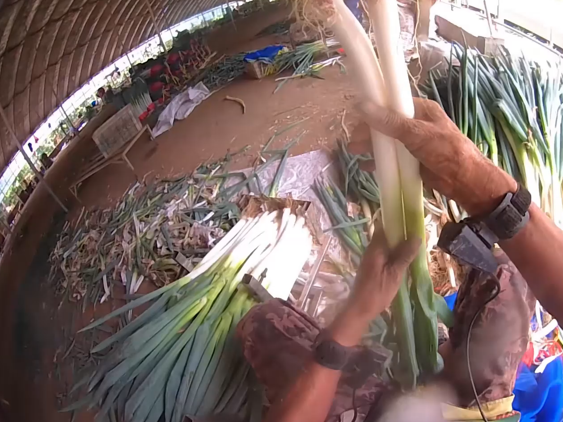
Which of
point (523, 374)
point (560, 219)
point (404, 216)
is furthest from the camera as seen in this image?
point (560, 219)

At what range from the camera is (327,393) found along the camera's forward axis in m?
0.308

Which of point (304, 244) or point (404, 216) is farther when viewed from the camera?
point (304, 244)

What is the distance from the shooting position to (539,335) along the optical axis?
0.497m

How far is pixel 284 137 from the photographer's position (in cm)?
192.1

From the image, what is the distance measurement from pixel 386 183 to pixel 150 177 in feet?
8.273

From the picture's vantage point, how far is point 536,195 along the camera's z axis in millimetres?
623

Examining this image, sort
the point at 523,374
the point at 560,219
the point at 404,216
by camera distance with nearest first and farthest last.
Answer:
the point at 404,216 → the point at 523,374 → the point at 560,219

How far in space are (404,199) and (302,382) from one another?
0.267 metres

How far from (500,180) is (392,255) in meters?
0.167

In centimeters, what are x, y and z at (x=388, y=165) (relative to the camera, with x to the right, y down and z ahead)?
(11.3, -5.0, 27.8)

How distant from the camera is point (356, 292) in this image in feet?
1.049

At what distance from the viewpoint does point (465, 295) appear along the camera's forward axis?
413 millimetres

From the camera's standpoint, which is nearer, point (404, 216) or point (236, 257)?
point (404, 216)

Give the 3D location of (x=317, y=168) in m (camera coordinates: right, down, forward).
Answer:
(0.209, -0.249, 1.595)

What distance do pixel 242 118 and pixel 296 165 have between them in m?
1.082

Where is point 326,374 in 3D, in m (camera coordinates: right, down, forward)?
(0.045, 0.210, 0.307)

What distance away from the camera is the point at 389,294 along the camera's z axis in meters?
0.302

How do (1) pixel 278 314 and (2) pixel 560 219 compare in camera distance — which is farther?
(2) pixel 560 219

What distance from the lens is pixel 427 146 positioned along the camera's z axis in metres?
0.212

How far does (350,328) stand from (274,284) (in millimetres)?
474

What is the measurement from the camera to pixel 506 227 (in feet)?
0.615

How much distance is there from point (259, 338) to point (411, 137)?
41.3 cm
